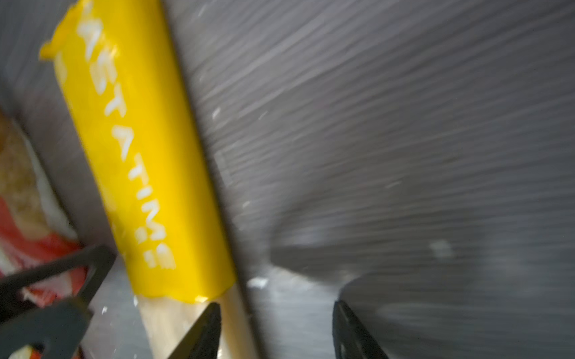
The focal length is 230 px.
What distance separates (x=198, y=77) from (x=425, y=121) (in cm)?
9.7

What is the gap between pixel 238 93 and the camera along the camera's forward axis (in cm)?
9.9

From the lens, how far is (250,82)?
95mm

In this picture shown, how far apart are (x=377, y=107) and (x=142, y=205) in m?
0.11

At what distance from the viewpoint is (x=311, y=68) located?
0.273ft

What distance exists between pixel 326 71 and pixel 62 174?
0.26 metres

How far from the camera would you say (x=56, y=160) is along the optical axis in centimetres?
20.6

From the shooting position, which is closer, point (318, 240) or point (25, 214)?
point (318, 240)

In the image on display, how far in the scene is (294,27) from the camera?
0.08m

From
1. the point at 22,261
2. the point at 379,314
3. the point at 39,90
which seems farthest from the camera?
the point at 39,90

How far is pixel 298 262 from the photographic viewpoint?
101 millimetres

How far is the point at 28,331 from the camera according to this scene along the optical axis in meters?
0.08

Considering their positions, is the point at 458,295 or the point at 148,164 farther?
the point at 148,164

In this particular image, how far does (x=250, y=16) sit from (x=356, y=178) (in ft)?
0.24

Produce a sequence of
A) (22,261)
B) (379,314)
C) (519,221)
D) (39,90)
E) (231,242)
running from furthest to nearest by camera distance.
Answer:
1. (39,90)
2. (22,261)
3. (231,242)
4. (379,314)
5. (519,221)

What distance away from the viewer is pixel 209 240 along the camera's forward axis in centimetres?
10.3

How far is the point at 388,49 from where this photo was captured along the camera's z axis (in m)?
0.07

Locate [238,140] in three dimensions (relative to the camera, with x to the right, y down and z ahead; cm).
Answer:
(-2.3, -1.7, 10.4)

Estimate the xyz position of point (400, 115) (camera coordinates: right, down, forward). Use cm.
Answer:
(3.6, -1.9, 7.3)

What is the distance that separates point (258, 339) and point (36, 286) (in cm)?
22.5

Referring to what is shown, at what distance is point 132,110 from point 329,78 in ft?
0.28

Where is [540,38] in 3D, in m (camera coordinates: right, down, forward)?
(0.061, -0.032, 0.058)

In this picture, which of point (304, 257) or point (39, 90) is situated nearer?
point (304, 257)
